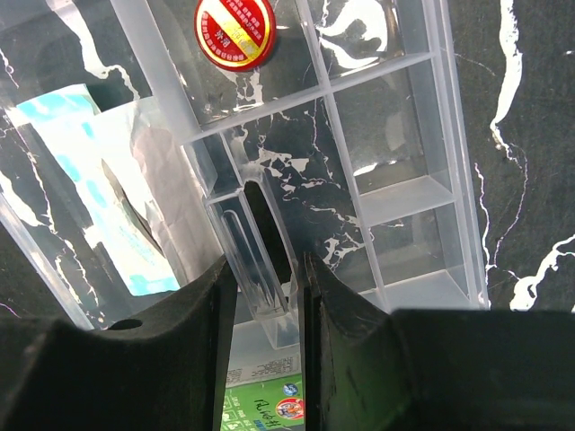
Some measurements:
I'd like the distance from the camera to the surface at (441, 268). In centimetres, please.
about 15.3 centimetres
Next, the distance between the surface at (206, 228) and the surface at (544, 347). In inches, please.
about 5.0 inches
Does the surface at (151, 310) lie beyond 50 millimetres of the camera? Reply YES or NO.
YES
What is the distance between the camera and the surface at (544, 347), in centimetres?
about 3.2 centimetres
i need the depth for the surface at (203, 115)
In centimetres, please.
about 13.1 centimetres
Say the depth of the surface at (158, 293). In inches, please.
about 6.1 inches
